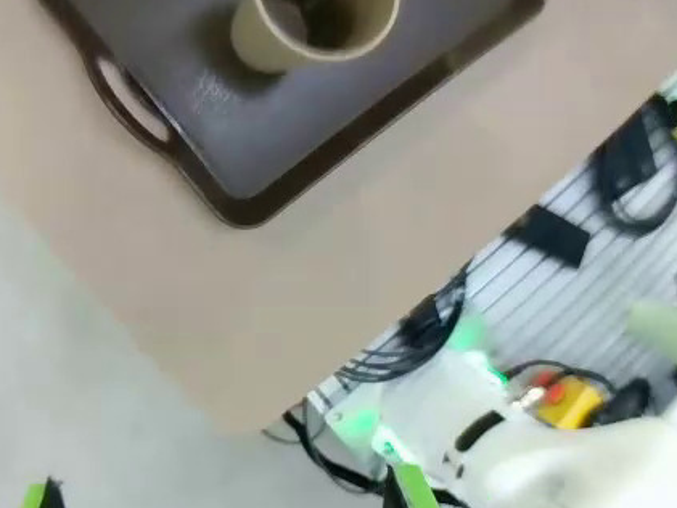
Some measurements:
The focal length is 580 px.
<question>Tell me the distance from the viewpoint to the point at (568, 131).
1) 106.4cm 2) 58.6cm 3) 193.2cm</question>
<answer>2)</answer>
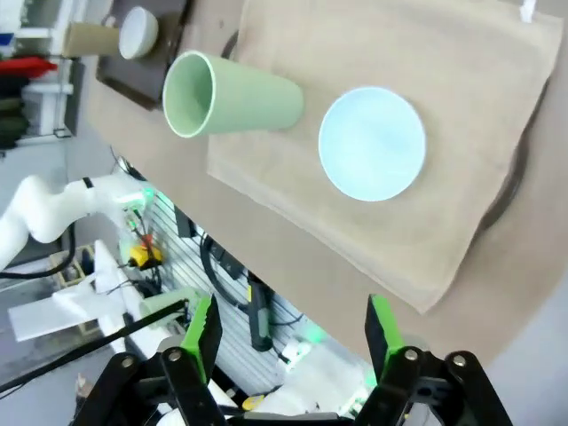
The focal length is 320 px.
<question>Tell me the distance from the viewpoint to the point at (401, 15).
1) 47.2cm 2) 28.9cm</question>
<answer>2)</answer>
